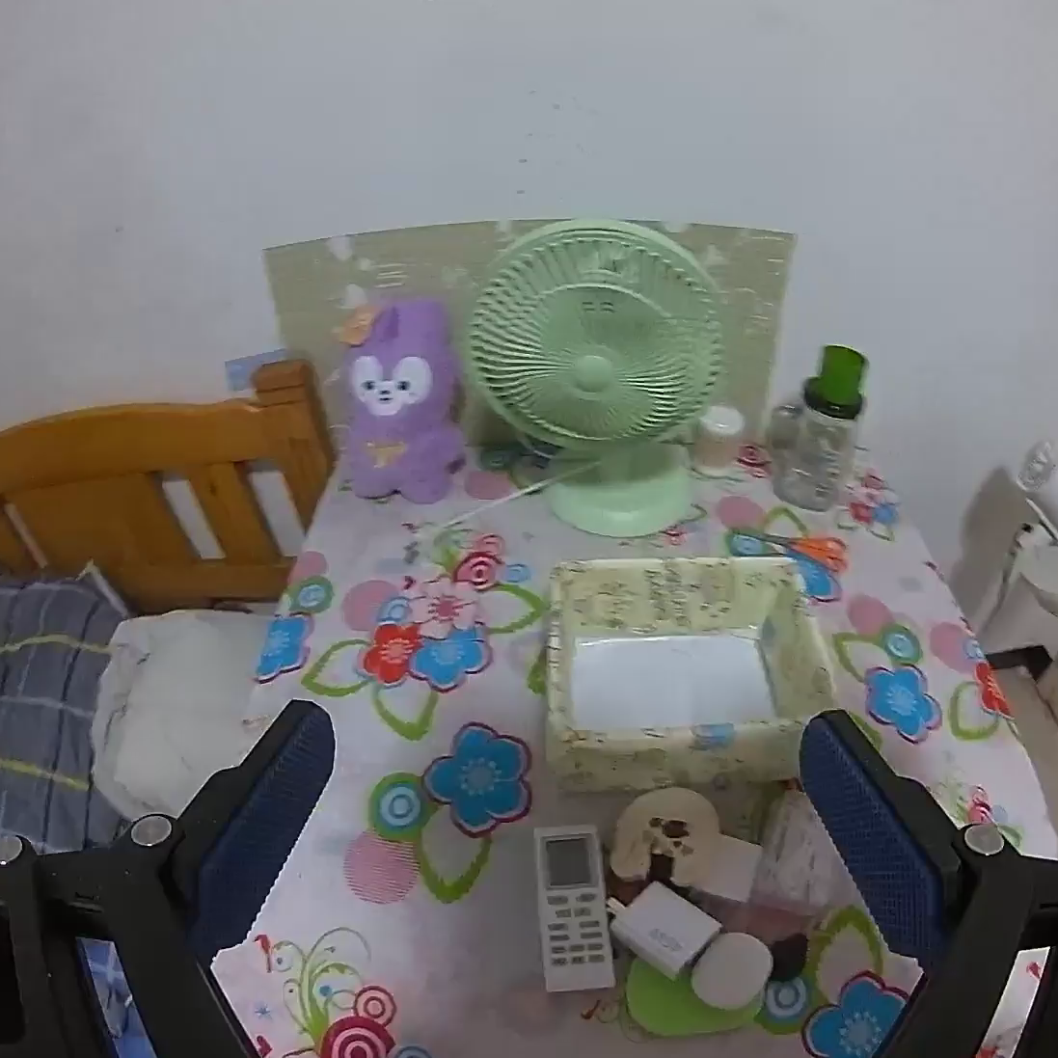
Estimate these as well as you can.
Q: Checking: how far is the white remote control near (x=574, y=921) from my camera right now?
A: 332 mm
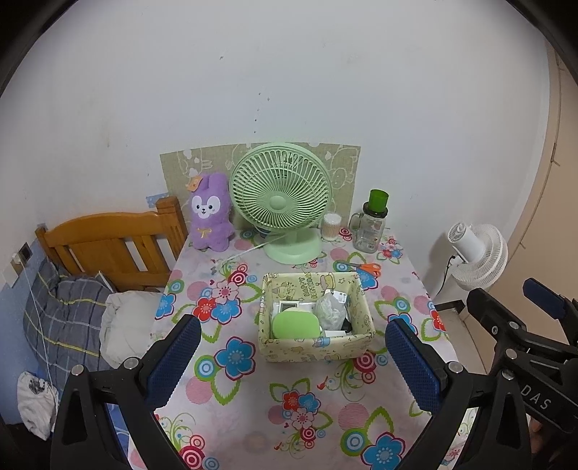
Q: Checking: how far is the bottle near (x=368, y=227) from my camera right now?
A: 596 mm
